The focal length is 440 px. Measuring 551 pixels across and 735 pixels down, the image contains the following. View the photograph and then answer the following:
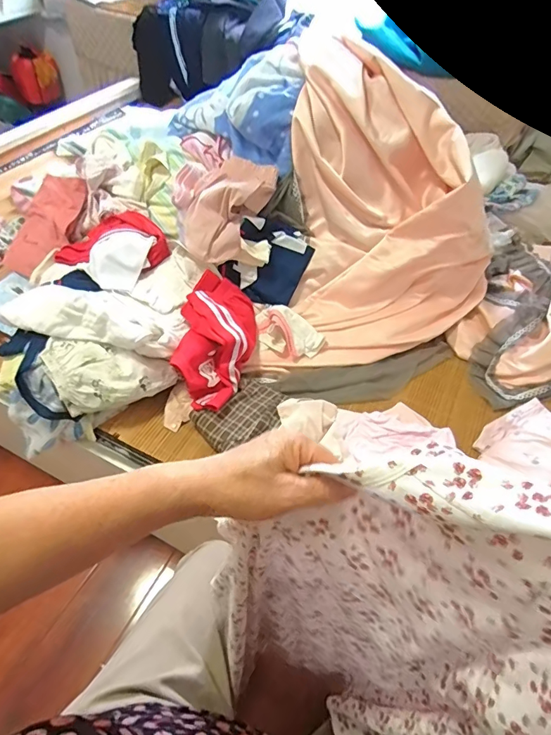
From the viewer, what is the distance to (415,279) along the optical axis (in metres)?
0.974

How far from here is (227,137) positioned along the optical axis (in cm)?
96.2

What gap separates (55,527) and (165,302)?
2.061ft

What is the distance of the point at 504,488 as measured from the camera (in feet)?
0.791

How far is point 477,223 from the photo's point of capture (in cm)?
90.1

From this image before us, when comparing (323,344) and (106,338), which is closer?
(106,338)

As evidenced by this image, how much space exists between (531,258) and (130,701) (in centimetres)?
120.4

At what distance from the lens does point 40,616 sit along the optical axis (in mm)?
966

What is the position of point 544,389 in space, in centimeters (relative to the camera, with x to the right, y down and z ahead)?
(55.6, 4.5, 90.8)

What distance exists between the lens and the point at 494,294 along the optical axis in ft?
3.466

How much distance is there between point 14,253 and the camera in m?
0.984

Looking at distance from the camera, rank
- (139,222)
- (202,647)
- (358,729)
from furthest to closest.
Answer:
(139,222), (202,647), (358,729)

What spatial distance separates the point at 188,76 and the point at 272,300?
1.183m

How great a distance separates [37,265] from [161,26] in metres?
1.165

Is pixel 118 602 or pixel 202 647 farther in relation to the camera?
pixel 118 602

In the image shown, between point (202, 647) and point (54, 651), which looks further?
point (54, 651)

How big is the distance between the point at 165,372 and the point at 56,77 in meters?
1.765

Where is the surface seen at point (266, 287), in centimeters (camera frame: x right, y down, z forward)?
(-1.9, -17.4, 96.2)

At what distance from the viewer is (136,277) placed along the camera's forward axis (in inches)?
34.57

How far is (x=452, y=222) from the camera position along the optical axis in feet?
2.897

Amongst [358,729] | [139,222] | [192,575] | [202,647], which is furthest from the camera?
[139,222]

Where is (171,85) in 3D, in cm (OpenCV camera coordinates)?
(-39.9, -107.7, 168.4)

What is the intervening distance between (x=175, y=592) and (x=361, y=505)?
1.341 ft
